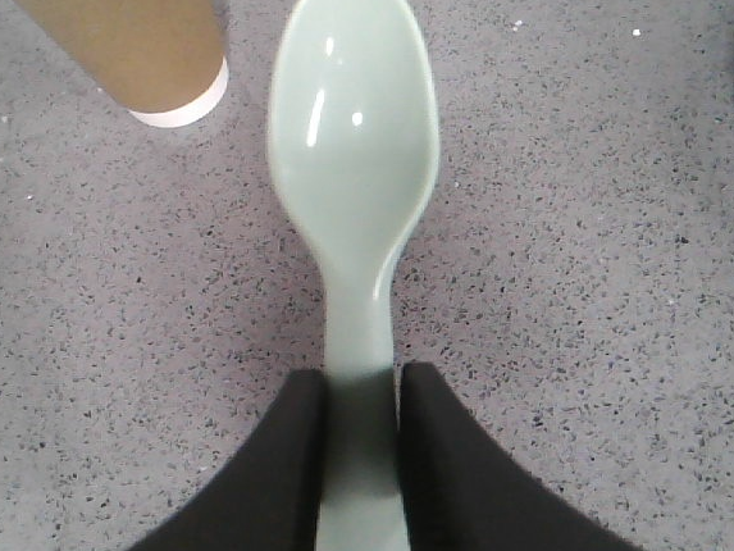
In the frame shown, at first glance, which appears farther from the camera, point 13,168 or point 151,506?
point 13,168

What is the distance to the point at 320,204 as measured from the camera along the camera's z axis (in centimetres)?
12.2

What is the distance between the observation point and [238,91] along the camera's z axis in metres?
0.331

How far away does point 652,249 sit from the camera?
0.913ft

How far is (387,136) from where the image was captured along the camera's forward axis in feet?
0.400

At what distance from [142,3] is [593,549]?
24.6cm

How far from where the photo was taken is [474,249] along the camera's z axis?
287 millimetres

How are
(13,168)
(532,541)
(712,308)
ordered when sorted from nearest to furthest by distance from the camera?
(532,541)
(712,308)
(13,168)

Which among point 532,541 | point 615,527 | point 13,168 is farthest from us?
point 13,168

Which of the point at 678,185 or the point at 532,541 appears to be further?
the point at 678,185

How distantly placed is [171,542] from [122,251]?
0.857 feet

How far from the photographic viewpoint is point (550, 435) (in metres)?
0.257

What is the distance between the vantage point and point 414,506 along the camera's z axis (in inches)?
4.04

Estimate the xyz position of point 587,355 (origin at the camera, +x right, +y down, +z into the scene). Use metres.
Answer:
(0.091, 0.033, 0.266)

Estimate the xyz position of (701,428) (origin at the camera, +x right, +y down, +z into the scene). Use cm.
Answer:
(13.0, 5.9, 25.2)

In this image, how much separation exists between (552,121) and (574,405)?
135 mm

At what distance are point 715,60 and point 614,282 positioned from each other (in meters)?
0.128

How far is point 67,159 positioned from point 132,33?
0.103 metres

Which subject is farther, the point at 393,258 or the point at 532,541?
the point at 393,258

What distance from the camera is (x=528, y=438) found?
10.14 inches

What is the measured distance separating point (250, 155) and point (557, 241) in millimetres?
155

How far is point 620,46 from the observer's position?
315 millimetres

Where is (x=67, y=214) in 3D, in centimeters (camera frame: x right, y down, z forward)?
(-15.0, -3.1, 31.5)
